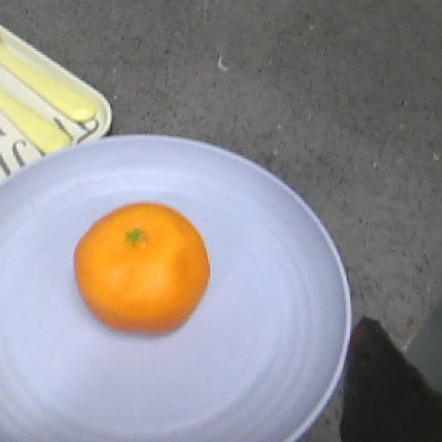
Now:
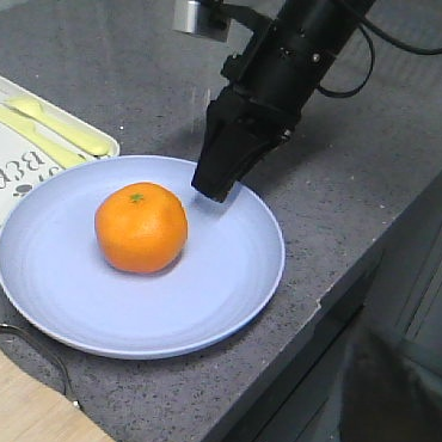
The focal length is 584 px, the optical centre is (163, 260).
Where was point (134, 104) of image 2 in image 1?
[132, 31]
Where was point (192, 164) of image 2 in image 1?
[213, 149]
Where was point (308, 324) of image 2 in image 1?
hidden
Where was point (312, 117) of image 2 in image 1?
[378, 54]
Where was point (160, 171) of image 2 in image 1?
[168, 157]
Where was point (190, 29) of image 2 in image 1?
out of view
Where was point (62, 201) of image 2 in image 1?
[30, 204]
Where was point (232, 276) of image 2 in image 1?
[270, 332]
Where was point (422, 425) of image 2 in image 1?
on the gripper
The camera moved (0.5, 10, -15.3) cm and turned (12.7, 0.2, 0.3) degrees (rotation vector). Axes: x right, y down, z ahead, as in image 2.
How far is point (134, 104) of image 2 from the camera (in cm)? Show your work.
Match in image 1: (132, 31)
Lens distortion: small
Without the rotation = (132, 31) rotated by (-12.7, -0.2, -0.3) degrees = (131, 171)
Parallax in y = 171 - 104 = 67 px
Pixels from centre = 171 - 260 = -89 px
Depth = (focal length * move down - pixels from centre * move ahead) / parallax = (584 * 10 - (-89) * (-15.3)) / 67 = (5840 - 1361.7) / 67 = 4478.3 / 67 = 66.8 cm
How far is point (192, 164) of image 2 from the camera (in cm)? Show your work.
Match in image 1: (213, 149)
Lens distortion: small
Without the rotation = (213, 149) rotated by (-12.7, -0.2, -0.3) degrees = (210, 280)
Parallax in y = 280 - 164 = 116 px
Pixels from centre = 280 - 260 = 20 px
Depth = (focal length * move down - pixels from centre * move ahead) / parallax = (584 * 10 - 20 * (-15.3)) / 116 = (5840 - (-306)) / 116 = 6146 / 116 = 53.0 cm
